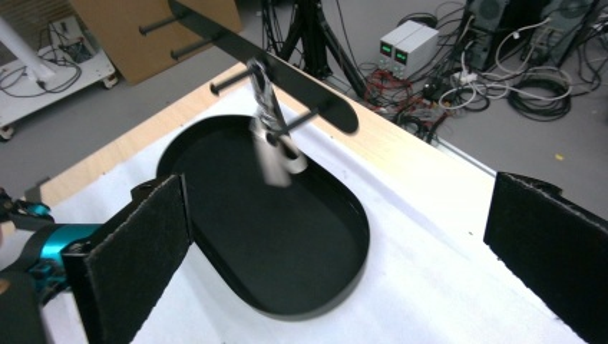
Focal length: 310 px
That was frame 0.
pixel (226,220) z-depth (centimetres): 36.2
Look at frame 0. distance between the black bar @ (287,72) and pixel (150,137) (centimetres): 37.9
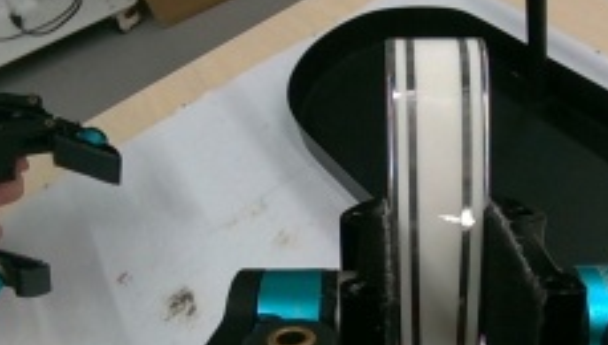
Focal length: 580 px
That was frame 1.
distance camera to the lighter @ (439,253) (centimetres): 9.3
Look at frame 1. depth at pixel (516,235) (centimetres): 8.5
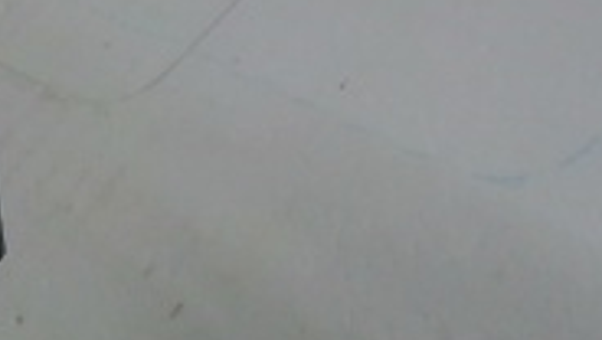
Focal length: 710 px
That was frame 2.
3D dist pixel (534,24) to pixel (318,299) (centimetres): 11.8
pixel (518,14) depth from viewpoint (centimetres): 23.9
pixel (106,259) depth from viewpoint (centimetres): 20.2
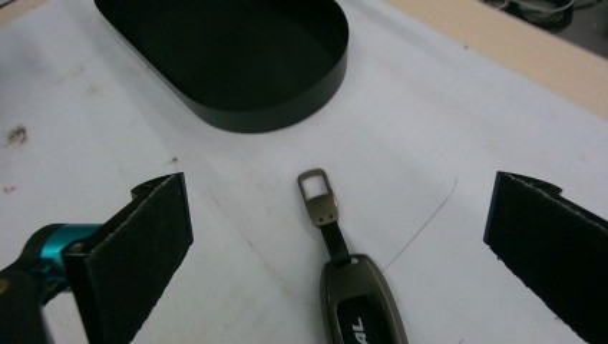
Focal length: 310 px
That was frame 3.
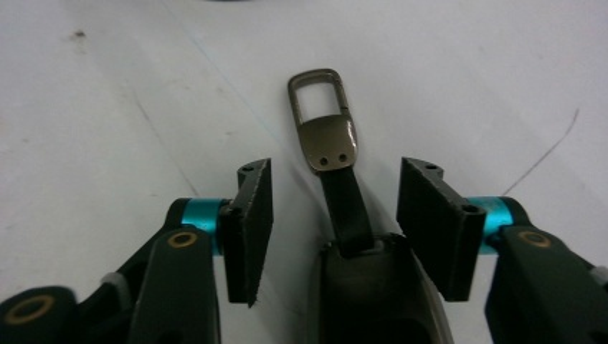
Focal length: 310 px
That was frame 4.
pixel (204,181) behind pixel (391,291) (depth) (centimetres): 3.1
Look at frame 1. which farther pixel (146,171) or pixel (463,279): pixel (146,171)
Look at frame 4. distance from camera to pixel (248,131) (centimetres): 12.1
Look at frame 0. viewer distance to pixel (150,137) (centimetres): 49.6
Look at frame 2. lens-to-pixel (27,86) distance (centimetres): 24.0
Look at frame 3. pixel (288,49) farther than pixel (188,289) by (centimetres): 8.6
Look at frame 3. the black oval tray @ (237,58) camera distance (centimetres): 28.6
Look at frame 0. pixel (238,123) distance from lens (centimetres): 44.0
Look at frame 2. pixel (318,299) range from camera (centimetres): 19.1
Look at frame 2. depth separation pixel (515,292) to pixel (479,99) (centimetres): 3.3
